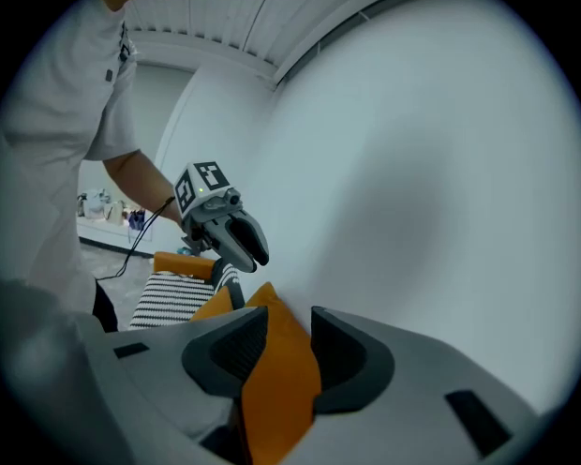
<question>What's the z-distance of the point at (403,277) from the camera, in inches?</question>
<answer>approximately 7.8 in</answer>
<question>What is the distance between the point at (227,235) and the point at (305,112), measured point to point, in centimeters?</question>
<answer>approximately 88.4 cm</answer>
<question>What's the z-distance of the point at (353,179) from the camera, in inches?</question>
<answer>approximately 13.2 in</answer>
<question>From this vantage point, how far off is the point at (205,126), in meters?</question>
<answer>approximately 1.252 m</answer>
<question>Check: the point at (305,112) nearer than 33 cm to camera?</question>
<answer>no</answer>
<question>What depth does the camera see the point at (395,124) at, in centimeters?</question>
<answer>approximately 24.7 cm</answer>
